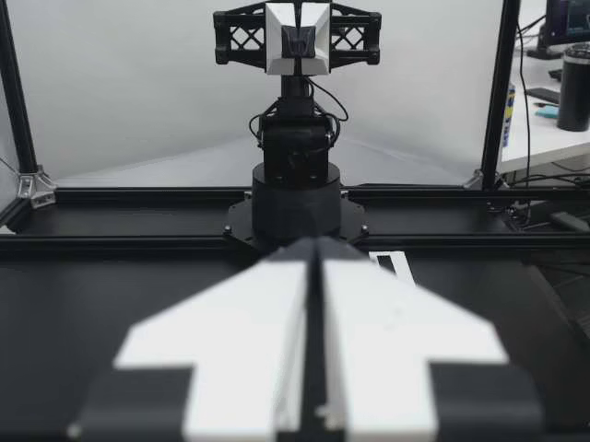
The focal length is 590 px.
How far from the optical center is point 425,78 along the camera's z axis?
933 millimetres

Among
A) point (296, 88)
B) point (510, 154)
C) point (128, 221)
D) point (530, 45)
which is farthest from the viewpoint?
point (530, 45)

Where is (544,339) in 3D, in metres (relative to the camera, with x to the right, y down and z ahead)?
(0.242, 0.128, 0.616)

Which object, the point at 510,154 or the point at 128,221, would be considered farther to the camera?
the point at 510,154

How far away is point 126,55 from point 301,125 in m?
0.398

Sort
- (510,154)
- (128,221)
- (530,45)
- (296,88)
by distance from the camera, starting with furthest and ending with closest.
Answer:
(530,45) > (510,154) > (128,221) > (296,88)

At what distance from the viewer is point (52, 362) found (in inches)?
23.05

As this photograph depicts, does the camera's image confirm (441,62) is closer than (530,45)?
Yes

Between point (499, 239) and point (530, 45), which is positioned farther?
point (530, 45)

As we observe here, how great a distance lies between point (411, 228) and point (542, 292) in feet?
0.698

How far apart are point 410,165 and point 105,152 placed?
1.671ft

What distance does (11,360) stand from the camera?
583 mm

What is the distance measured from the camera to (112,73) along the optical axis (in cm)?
91.3

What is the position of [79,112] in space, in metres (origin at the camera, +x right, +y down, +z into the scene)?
(-0.373, -0.168, 0.938)

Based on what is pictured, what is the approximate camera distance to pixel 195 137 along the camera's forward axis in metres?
0.968

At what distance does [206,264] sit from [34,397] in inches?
10.35

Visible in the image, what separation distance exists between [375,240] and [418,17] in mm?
357

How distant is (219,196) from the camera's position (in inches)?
36.90

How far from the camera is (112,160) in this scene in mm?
978

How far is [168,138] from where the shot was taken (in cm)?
96.6

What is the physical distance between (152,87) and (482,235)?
1.804 feet

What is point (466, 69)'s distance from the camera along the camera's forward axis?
0.923 m

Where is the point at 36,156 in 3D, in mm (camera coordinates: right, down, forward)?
(-454, -102, 964)
